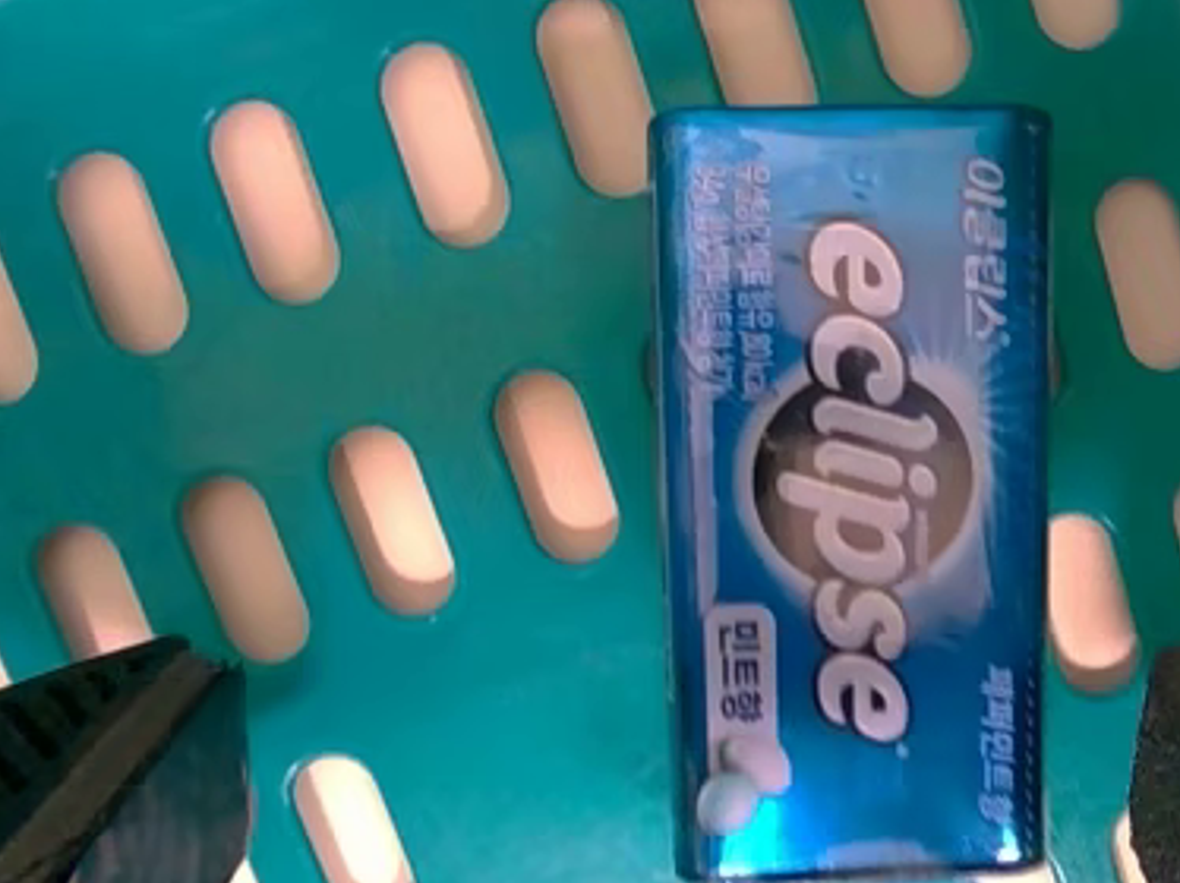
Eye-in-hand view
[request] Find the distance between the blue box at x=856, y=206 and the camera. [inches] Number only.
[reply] 4.4
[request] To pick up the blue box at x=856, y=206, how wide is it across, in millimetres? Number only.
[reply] 36
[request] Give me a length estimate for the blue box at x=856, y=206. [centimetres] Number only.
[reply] 7.2
